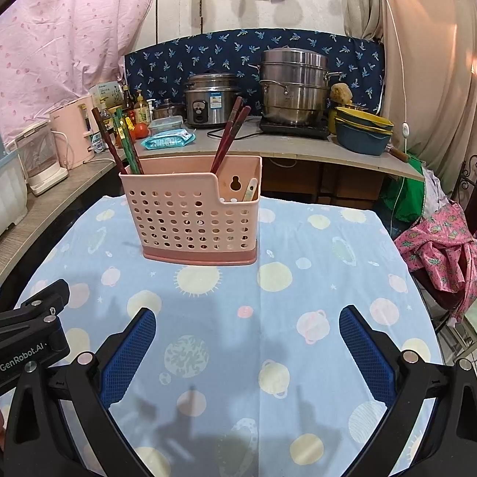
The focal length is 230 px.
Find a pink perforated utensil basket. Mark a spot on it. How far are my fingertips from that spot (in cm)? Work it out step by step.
Where the fingertips would meet: pixel (250, 309), depth ≈ 12.9 cm
Pink perforated utensil basket: pixel (184, 224), depth ≈ 29.3 cm
Forward = object depth - fingertip depth = 29.3 - 12.9 = 16.4 cm
Right of the fingertips ≈ -8.6 cm
Down from the fingertips ≈ -6.6 cm
Straight-line distance = sqrt(forward^2 + right^2 + down^2) = sqrt(16.4^2 + (-8.6)^2 + (-6.6)^2) = 19.7 cm
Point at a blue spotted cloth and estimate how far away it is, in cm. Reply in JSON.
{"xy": [249, 383], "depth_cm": 20.6}
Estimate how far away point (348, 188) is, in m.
0.818
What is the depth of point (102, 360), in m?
0.063
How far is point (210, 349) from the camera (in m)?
0.235
